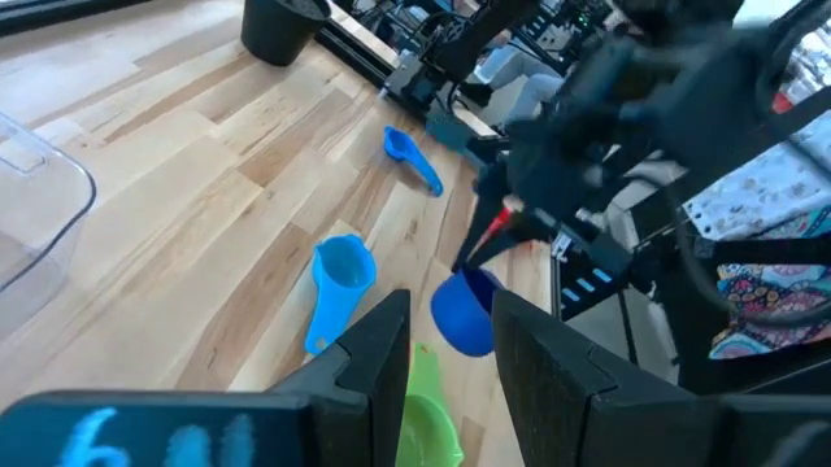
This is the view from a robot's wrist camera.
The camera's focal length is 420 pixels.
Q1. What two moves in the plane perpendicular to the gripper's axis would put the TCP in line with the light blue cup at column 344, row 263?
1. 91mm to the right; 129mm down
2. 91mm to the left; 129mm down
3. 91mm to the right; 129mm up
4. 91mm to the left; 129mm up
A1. 2

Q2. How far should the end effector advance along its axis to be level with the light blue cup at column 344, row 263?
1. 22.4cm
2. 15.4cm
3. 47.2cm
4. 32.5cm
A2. 4

